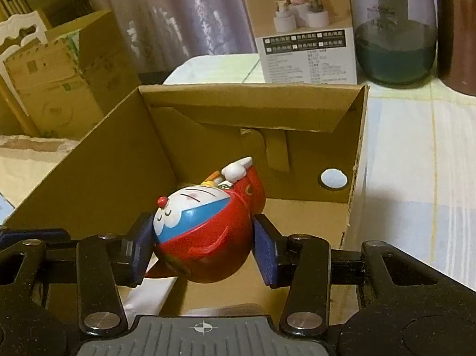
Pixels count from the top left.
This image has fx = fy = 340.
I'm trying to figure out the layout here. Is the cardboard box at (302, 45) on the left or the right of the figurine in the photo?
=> right
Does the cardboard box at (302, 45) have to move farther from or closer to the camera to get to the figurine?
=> closer
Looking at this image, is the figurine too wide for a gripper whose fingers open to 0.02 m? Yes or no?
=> yes
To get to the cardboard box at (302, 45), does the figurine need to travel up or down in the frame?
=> up
